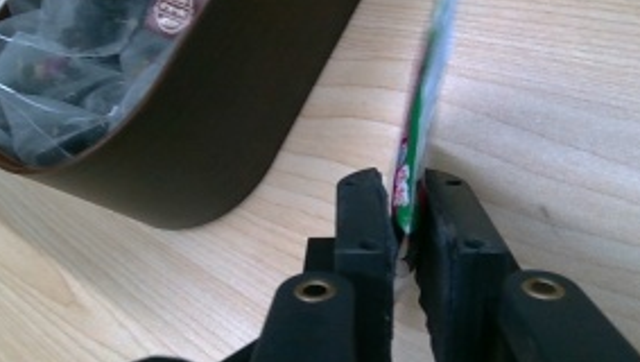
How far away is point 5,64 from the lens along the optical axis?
0.638 ft

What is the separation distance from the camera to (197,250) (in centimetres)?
19.3

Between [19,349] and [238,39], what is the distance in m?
0.162

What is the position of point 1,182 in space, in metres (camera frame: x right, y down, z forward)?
(-0.161, 0.000, 0.261)

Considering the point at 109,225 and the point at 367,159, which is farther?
the point at 109,225

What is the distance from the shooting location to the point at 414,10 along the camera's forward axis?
0.626ft

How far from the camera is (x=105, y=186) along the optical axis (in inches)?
6.12

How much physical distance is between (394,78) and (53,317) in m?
0.170

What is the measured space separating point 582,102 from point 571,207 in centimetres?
3.5

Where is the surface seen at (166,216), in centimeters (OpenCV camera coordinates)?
(-5.5, 1.3, 18.2)

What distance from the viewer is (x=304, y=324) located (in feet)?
0.208

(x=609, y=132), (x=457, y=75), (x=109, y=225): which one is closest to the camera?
(x=609, y=132)

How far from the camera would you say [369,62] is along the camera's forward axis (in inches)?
7.52

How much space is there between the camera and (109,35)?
0.176m

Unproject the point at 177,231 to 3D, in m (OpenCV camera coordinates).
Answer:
(-0.056, 0.020, 0.201)

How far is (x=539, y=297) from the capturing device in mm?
66

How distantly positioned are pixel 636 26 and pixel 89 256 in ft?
0.742

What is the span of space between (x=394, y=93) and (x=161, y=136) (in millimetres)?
83

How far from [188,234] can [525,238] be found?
125 mm

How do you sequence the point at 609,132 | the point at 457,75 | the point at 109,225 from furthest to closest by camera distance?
the point at 109,225 → the point at 457,75 → the point at 609,132

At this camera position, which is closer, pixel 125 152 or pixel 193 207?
pixel 125 152

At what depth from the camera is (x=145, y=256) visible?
203 mm

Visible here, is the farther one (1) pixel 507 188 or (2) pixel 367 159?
(2) pixel 367 159
